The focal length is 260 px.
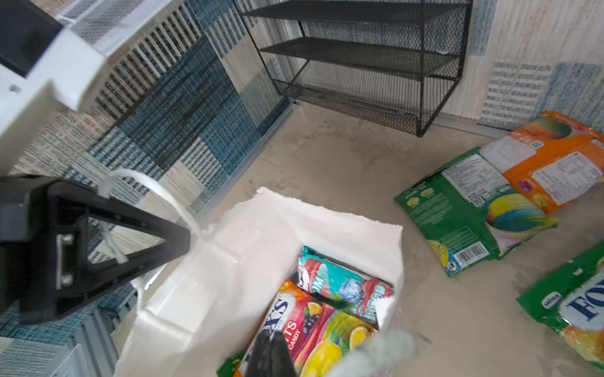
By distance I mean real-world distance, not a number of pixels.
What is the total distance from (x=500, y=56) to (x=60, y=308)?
579mm

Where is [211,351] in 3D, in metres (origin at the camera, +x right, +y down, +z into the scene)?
(-0.093, 0.156, 0.252)

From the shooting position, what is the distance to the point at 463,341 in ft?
1.139

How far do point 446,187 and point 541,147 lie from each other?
0.127 m

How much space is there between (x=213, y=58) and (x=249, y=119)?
0.571ft

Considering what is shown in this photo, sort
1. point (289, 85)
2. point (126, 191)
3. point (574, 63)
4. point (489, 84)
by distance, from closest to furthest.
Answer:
point (574, 63) < point (489, 84) < point (126, 191) < point (289, 85)

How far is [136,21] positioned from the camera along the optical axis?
14.53 inches

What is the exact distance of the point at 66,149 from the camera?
16.36 inches

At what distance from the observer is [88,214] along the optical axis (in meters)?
0.126

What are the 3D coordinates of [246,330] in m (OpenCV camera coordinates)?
(-0.065, 0.151, 0.286)

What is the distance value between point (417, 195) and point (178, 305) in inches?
14.93

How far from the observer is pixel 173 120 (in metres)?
0.543

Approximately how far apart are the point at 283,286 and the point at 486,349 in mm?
255

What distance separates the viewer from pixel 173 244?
0.532 ft

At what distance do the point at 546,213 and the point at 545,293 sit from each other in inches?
4.12

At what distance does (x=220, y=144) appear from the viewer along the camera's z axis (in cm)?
65.7

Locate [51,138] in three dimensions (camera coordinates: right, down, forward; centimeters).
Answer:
(-42.2, -7.9, 39.6)

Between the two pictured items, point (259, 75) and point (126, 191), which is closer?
point (126, 191)

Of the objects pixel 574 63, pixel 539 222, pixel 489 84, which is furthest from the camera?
pixel 489 84

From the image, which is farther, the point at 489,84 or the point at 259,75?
the point at 259,75

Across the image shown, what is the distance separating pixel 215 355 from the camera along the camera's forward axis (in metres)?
0.257

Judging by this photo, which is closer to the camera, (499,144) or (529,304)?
(529,304)

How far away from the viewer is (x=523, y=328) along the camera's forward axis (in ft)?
1.118
